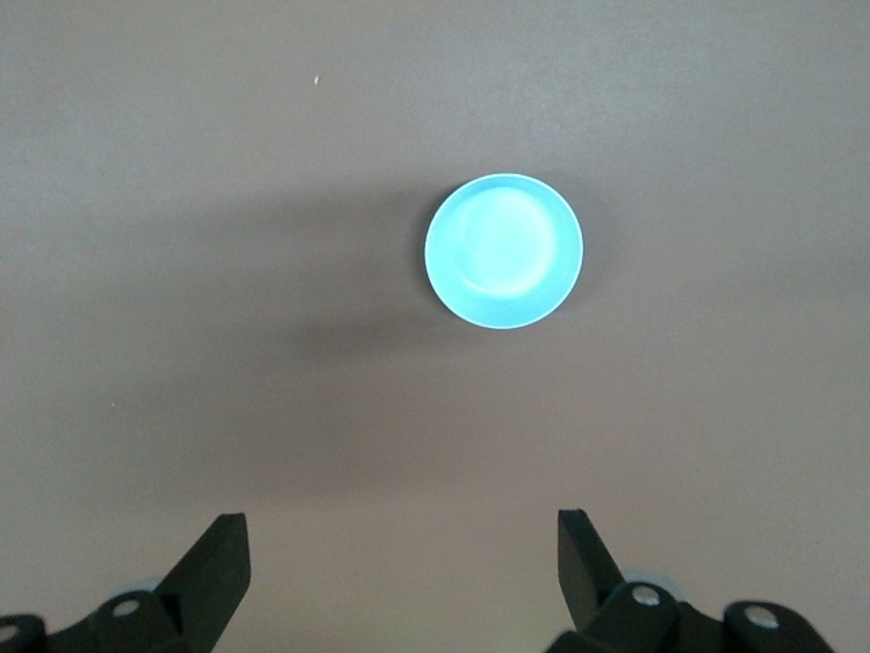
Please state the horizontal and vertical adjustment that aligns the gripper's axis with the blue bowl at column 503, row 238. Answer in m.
Move 0.068 metres right and 0.102 metres up.

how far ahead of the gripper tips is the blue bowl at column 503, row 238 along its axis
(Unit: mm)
Around 289 millimetres forward.

